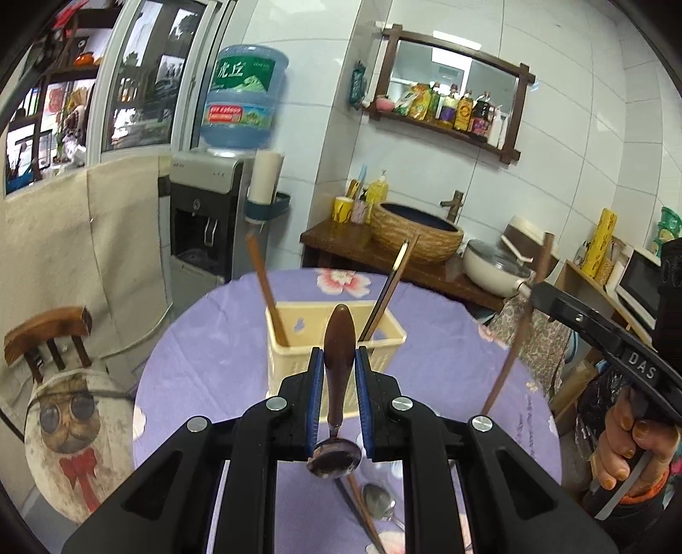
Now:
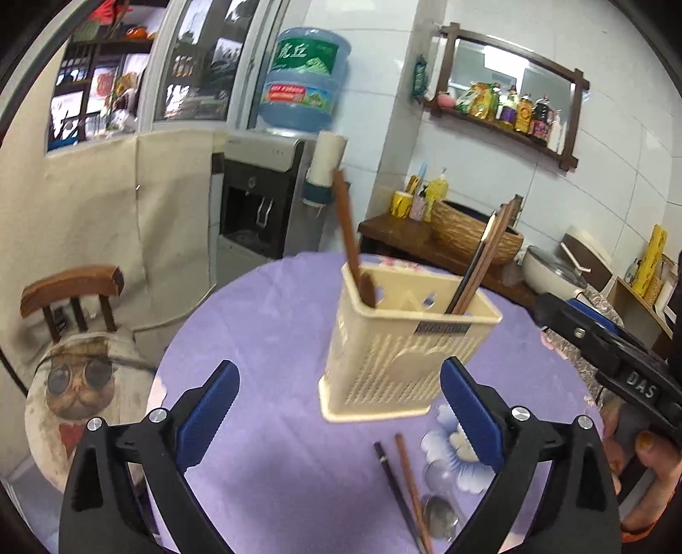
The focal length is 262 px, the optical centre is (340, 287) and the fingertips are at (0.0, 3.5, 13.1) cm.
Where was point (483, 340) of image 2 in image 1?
[391, 356]
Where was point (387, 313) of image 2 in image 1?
[299, 350]
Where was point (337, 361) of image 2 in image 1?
[272, 382]
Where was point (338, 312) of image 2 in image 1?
[268, 342]
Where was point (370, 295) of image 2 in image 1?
[283, 337]
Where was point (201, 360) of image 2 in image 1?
[168, 386]
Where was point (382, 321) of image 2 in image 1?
[296, 357]
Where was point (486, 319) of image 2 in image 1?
[391, 341]
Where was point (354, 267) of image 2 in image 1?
[273, 310]
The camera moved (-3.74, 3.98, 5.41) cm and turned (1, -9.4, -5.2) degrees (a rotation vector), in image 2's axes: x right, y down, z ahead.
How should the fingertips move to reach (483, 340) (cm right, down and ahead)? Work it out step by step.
Same point in image 1: (391, 356)
Lens distortion: too large to triangulate
Depth ≈ 21.5 cm
Right of the camera ≈ 13.4 cm
Down from the camera ≈ 5.0 cm
From the fingertips = (right, down, depth) - fingertips = (13.4, 5.0, 21.5) - (0.0, 3.5, 13.1) = (13.4, 1.5, 8.4) cm
Between the fingers? no
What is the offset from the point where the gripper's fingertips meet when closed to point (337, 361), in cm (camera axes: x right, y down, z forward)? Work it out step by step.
Same point in image 1: (272, 382)
Lens distortion: too large to triangulate
Depth ≈ 22.4 cm
Right of the camera ≈ -0.3 cm
Down from the camera ≈ 6.5 cm
From the fingertips = (right, down, depth) - fingertips = (-0.3, 6.5, 22.4) - (0.0, 3.5, 13.1) = (-0.3, 3.0, 9.3) cm
Between the fingers? no
